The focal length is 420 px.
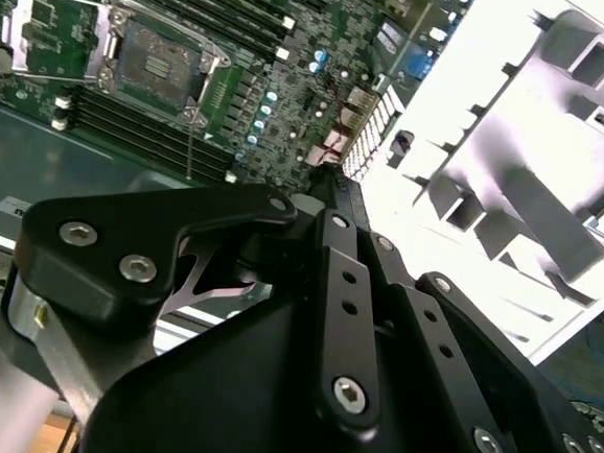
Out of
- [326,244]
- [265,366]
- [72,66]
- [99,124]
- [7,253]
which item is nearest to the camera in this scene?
[265,366]

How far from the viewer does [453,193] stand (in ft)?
1.19

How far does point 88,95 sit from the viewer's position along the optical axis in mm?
341

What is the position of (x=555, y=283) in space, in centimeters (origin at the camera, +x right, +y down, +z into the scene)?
(26.3, 5.9, 42.5)

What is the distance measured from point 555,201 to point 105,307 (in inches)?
13.86

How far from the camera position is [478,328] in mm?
107

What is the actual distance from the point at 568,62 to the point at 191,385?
344 millimetres

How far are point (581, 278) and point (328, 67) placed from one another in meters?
0.23

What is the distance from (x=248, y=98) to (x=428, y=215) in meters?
0.21

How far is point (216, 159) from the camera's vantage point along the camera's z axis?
14.45 inches

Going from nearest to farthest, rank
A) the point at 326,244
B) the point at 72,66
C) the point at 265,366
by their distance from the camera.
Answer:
1. the point at 265,366
2. the point at 326,244
3. the point at 72,66

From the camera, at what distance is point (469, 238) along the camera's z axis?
42.4cm

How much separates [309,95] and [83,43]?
18.3 cm

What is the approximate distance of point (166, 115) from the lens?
34.7 cm

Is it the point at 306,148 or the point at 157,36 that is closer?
the point at 157,36

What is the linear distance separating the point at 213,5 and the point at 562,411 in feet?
1.04

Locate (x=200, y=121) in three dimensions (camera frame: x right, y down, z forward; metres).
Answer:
(-0.086, -0.089, 0.350)

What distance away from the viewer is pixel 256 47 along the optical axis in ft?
1.03

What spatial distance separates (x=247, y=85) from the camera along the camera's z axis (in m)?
0.33

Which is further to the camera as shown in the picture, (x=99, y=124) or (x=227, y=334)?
(x=99, y=124)

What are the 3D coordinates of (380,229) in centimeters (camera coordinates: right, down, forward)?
(8.1, 0.3, 42.4)

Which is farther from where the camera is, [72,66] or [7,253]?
[72,66]

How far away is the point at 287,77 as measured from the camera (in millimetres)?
327
